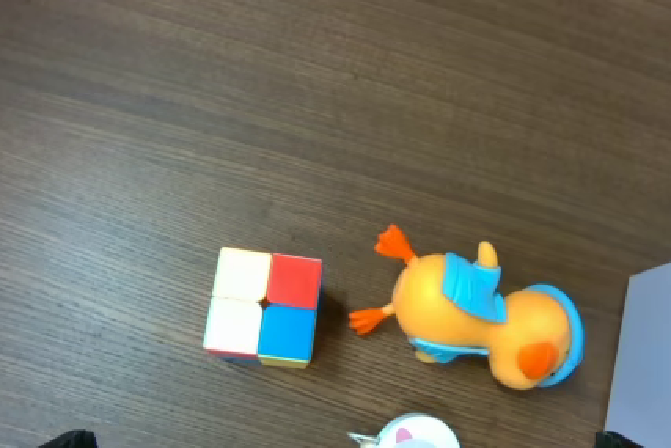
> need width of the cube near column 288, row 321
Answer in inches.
approx. 0.9 inches
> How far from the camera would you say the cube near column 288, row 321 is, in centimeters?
approx. 23.8 centimeters
